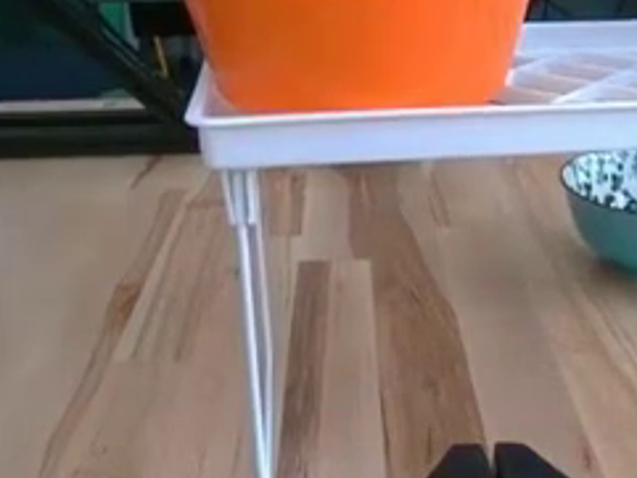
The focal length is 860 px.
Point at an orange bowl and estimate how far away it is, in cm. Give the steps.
Location: (326, 40)
Opposite edges: (200, 35), (520, 30)
Size in pixels = √((520 - 200)² + (35 - 30)²) = 320 px
Physical size ≈ 10.5 cm
Distance from the camera = focal length · physical size / size in pixels = 860 · 10.5 / 320 = 28.2 cm
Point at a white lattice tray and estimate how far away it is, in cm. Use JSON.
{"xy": [619, 83], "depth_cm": 32.6}
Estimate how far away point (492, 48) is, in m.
0.282
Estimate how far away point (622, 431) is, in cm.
37.6
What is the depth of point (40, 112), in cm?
77.3
